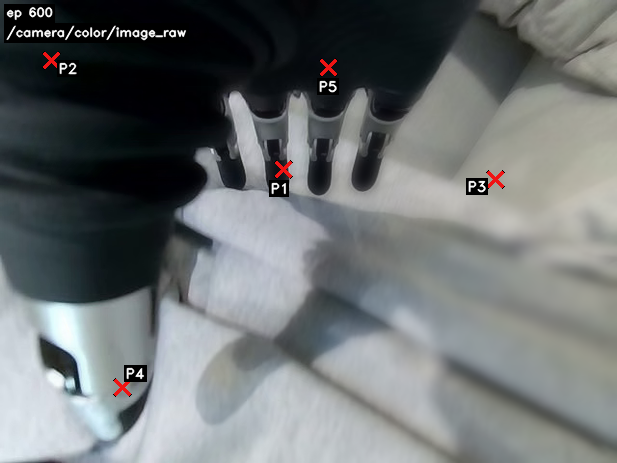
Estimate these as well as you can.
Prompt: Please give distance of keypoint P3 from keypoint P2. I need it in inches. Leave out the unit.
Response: 15.0

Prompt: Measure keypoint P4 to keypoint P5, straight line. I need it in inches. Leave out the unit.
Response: 3.3

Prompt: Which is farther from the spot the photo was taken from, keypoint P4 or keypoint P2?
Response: keypoint P4

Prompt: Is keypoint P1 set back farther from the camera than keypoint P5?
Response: Yep.

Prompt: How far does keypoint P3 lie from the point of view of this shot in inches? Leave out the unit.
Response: 12.8

